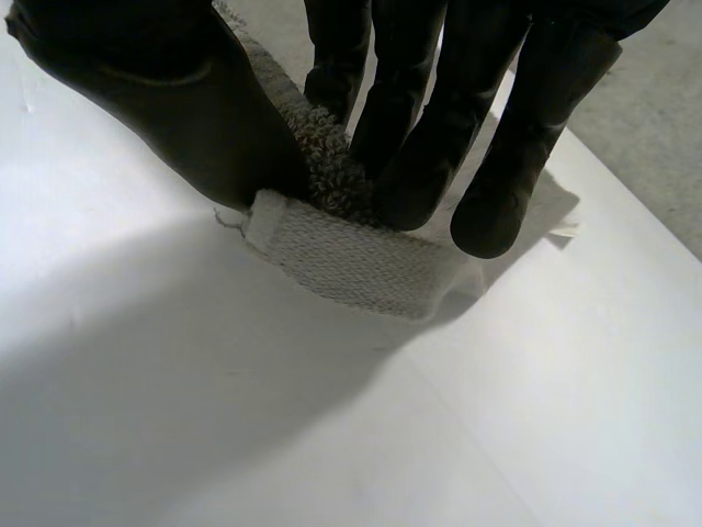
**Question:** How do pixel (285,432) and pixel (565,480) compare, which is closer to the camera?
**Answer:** pixel (285,432)

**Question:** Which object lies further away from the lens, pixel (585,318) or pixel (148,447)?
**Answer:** pixel (585,318)

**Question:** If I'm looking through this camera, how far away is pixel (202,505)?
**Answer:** 11.4 centimeters

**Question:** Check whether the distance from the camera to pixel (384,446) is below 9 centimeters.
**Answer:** no

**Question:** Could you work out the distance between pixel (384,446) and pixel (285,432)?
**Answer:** 3.8 centimeters

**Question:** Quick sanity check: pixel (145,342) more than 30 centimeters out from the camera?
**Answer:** no

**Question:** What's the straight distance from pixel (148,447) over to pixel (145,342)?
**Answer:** 3.1 centimeters

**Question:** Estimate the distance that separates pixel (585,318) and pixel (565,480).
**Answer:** 12.8 centimeters

